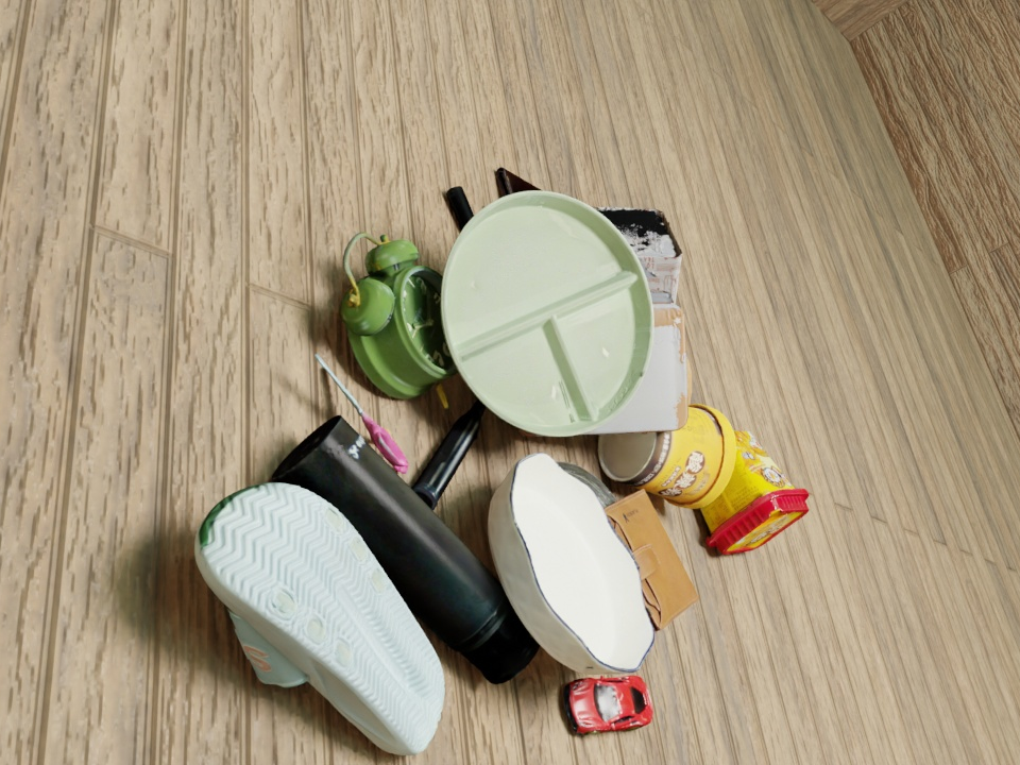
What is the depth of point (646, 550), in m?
0.965
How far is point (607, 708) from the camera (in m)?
0.866
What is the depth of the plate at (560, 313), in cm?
90.5
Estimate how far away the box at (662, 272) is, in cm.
101.3
